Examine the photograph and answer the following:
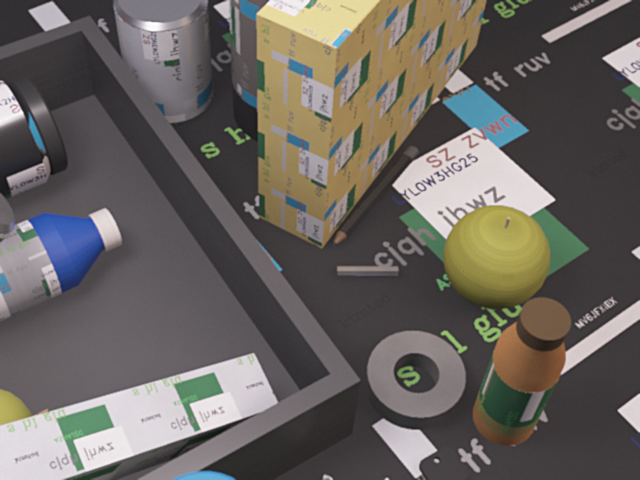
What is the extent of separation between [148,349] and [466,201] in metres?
0.285

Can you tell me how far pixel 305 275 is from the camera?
73.5cm

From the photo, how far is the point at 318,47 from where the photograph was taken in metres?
0.596

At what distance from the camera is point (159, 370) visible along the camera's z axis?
676 millimetres

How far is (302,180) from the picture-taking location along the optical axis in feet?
2.302

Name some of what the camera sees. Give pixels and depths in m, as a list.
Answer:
- pencil (376, 195): 0.774 m
- can (168, 53): 0.759 m

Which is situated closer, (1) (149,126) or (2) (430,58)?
(1) (149,126)

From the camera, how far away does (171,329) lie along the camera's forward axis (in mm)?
697

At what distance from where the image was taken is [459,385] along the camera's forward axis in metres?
0.661

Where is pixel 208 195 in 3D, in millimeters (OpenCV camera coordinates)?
(-79, -32, 682)

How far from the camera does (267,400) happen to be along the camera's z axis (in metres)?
0.616

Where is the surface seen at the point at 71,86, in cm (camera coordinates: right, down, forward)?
(-21.2, -13.1, 81.8)

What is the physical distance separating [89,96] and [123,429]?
0.379 meters

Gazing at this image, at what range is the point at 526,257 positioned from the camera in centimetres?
67.4

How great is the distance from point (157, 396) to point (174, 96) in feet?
1.008

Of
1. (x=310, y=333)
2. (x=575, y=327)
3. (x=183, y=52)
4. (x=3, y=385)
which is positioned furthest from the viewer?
(x=183, y=52)

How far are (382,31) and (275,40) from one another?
0.266 feet

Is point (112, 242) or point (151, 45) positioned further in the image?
point (151, 45)
